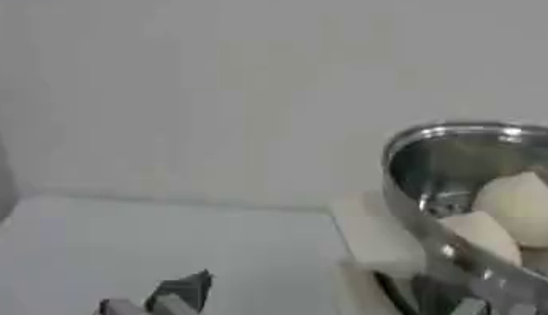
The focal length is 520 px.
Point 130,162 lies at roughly 74.1 cm from the camera.
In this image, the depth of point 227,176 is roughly 74.6 cm.
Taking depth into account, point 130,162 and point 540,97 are 57.1 cm apart.
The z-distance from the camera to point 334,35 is 66.2 cm.
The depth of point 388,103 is 69.7 cm.
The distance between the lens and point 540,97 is 69.1 cm.
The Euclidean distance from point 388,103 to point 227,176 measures 24.6 cm.
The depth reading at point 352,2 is 64.5 cm.
